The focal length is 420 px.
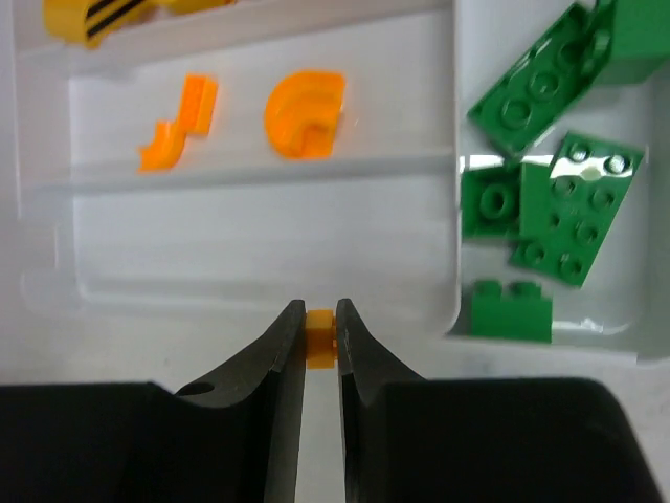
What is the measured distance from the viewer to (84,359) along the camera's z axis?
291 millimetres

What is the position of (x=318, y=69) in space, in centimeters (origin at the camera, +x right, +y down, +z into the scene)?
(-1.0, -10.0, 22.4)

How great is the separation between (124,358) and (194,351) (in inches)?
2.31

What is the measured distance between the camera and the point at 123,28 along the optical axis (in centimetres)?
23.8

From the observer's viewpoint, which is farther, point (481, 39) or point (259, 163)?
point (259, 163)

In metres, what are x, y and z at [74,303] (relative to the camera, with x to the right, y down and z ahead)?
(-0.184, 0.034, 0.287)

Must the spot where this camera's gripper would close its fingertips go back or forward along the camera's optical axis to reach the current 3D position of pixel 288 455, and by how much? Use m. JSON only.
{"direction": "back", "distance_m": 0.057}

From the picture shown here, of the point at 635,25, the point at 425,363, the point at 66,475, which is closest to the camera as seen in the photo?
the point at 66,475

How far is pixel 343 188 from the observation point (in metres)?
0.22

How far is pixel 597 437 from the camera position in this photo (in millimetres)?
31

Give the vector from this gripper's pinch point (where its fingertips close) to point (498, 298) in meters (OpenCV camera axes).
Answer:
(0.073, -0.001, 0.023)

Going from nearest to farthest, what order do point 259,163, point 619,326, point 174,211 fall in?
point 619,326 → point 259,163 → point 174,211

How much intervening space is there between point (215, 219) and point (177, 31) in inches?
4.14

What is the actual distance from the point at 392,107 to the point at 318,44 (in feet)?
0.18

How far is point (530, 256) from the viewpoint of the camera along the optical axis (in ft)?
0.61

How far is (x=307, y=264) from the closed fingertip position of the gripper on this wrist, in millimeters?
84

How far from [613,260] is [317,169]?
0.488ft

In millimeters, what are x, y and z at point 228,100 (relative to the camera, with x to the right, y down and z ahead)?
(-64, -91, 242)

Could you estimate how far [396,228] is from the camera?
21.5 cm

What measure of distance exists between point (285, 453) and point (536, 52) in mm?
191

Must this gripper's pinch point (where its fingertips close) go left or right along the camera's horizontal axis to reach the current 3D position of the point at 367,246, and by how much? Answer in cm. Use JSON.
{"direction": "right", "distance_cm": 2.2}

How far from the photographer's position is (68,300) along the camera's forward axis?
0.28 metres

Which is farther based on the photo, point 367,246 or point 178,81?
point 178,81

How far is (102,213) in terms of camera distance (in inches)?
10.92

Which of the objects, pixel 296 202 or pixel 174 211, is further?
pixel 174 211

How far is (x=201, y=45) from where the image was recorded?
9.43 inches

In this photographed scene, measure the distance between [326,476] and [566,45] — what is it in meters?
0.25
